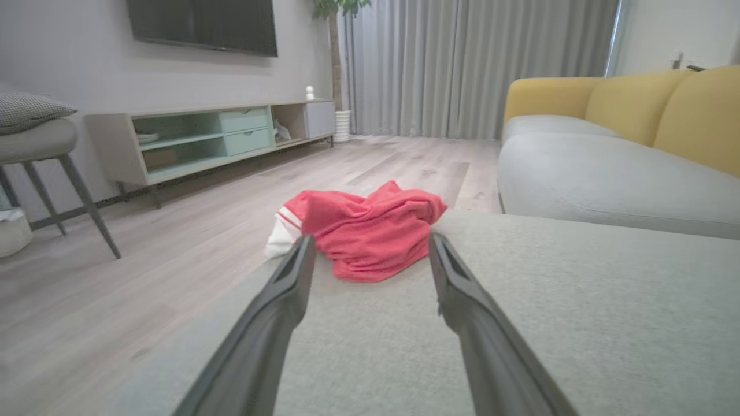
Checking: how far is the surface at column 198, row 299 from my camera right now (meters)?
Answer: 0.85 meters or so.
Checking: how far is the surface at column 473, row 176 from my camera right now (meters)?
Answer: 1.98 meters or so.
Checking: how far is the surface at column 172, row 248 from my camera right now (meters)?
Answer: 1.14 meters or so.
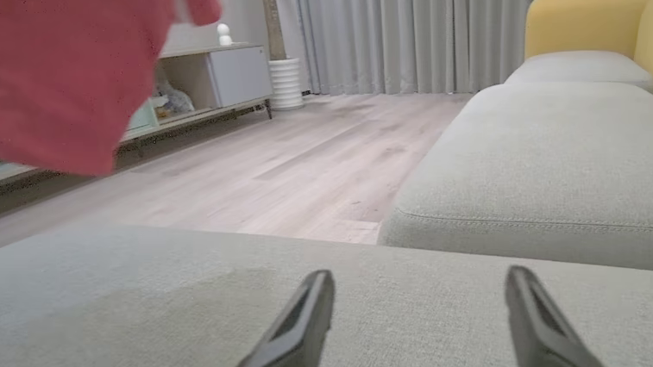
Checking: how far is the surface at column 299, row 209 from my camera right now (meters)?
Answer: 1.55 meters or so.
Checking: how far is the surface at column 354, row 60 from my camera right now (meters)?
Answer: 3.93 meters or so.
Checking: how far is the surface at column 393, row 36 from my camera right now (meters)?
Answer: 3.70 meters or so.
